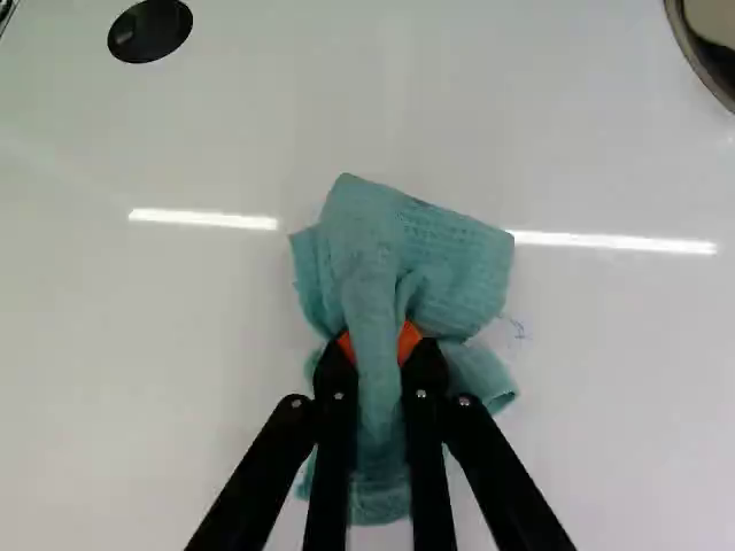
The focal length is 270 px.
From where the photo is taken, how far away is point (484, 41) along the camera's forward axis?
263 mm

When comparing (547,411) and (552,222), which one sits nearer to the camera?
(547,411)

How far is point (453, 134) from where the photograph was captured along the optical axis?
9.54 inches

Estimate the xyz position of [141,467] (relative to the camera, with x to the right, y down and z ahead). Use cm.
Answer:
(-16.5, 12.8, 18.6)

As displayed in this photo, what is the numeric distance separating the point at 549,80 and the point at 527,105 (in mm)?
38

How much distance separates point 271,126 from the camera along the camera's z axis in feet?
0.801

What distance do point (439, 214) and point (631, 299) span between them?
18.1cm

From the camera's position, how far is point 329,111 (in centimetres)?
24.7

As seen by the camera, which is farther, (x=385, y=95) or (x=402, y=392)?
(x=385, y=95)

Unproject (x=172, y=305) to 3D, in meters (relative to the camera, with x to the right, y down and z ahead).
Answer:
(-0.160, 0.016, 0.212)

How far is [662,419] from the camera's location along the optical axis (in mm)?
196

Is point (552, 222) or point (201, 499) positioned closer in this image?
point (201, 499)

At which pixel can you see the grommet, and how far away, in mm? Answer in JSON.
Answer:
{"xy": [149, 30], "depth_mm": 266}

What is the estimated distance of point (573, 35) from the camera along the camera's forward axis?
0.872 feet

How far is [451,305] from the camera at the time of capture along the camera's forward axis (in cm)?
15.8

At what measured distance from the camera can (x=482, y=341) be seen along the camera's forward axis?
0.206 metres

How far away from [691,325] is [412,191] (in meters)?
0.247

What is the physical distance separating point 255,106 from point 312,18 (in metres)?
0.114
